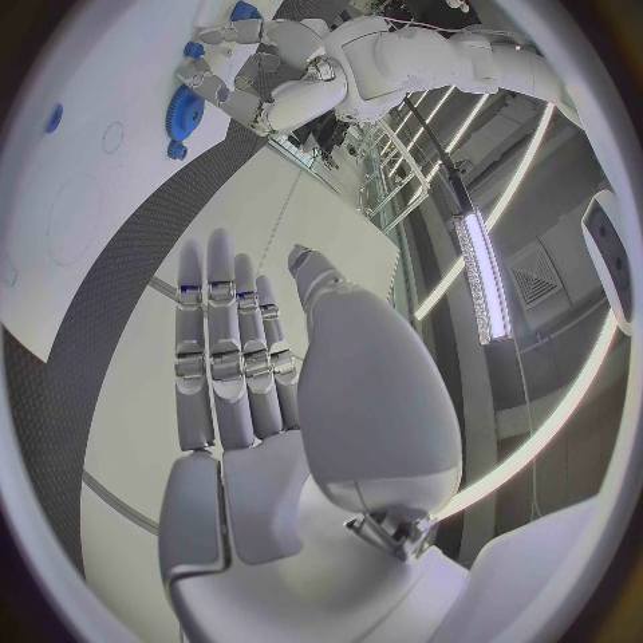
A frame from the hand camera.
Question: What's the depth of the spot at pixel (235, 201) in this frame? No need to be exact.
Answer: The depth is 836 mm.

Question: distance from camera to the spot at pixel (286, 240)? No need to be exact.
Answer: 979 mm.

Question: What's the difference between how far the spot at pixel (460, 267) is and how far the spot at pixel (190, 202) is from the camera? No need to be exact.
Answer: The spot at pixel (460, 267) is 1390 mm farther back.

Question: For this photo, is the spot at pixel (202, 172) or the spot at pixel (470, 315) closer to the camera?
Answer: The spot at pixel (202, 172) sits closer.

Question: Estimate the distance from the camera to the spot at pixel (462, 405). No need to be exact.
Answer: The camera is 1568 mm from the spot at pixel (462, 405).

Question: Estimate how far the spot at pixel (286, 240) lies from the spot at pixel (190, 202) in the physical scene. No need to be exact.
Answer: The distance is about 744 mm.

